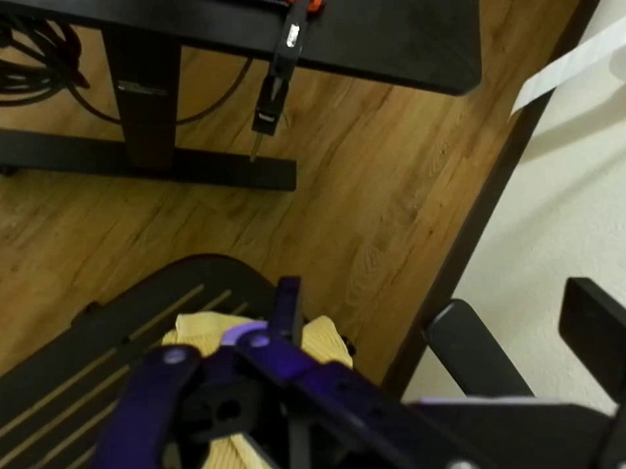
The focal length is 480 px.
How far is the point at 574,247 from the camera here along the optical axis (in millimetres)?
857

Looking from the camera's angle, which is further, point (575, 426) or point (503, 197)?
point (503, 197)

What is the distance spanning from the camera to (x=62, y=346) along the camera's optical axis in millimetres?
557

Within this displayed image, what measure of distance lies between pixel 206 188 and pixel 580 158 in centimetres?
83.3

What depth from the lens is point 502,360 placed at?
1.386ft

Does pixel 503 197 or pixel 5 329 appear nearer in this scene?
pixel 5 329

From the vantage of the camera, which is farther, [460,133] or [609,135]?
[460,133]

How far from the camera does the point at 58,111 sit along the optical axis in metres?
1.01

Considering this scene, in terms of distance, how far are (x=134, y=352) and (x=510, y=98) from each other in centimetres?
124.6

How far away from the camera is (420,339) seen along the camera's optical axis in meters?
1.13

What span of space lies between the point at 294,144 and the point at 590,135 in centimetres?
68.0

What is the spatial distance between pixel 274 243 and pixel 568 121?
2.591 ft

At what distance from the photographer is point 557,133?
117.4 cm

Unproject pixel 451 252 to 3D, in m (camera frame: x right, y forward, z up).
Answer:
(0.367, 1.243, -0.048)

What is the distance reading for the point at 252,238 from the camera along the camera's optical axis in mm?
1123

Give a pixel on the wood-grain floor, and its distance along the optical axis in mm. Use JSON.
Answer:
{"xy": [379, 241], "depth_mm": 1209}

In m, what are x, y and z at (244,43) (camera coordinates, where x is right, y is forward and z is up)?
(-0.064, 0.456, 0.179)

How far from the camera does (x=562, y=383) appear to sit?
68.3 centimetres
